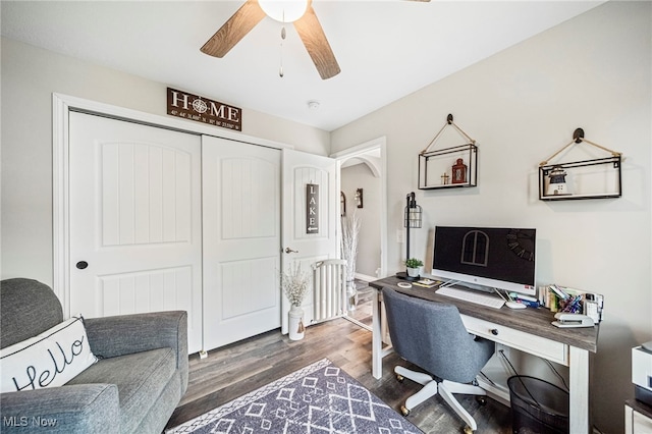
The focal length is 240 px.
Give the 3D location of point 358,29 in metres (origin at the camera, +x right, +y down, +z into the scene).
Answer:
(0.20, -1.15, 1.47)

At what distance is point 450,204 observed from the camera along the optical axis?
77.2 inches

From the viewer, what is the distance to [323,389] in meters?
1.73

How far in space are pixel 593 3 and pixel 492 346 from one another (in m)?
2.04

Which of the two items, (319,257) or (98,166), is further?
(319,257)

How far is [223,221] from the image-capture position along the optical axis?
7.59 feet

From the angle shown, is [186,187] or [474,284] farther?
[186,187]

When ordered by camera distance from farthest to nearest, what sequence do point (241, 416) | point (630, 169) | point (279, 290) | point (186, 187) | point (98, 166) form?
point (279, 290) → point (186, 187) → point (98, 166) → point (241, 416) → point (630, 169)

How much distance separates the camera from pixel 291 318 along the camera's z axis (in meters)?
2.47

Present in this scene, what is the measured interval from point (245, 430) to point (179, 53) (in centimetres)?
247

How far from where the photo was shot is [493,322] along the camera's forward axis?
50.4 inches

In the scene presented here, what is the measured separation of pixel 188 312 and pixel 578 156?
3039 mm

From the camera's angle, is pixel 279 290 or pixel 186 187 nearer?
pixel 186 187

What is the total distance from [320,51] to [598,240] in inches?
72.6

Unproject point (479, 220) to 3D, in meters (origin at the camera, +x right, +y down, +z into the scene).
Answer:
(1.15, 0.03, 1.80)

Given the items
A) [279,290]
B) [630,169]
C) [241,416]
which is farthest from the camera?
[279,290]

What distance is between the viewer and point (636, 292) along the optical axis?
3.99 feet

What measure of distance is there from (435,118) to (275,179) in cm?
166

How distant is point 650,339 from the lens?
119cm

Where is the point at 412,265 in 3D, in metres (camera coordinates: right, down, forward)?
(0.71, 0.40, 1.98)

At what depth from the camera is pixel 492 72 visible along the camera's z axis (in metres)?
1.72

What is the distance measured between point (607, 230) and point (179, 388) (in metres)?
2.57

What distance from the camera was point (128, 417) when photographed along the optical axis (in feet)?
3.30
